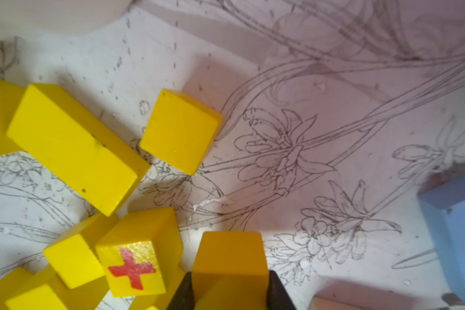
### Would a gripper nudging the yellow block at (55,128) straight to the image's closest side edge push it right or left?
Left

### If the photo were cut along a vertical line running between the red cross and the yellow block at (55,128), which piece would hold the red cross, the left or right one?
Right

### Which way should the red cross be pushed to move it toward the nearest side edge of the photo, left or right?
Left

### If fog creeps into the image from the top edge, which of the red cross or the yellow block at (55,128) is swallowed first?
The yellow block

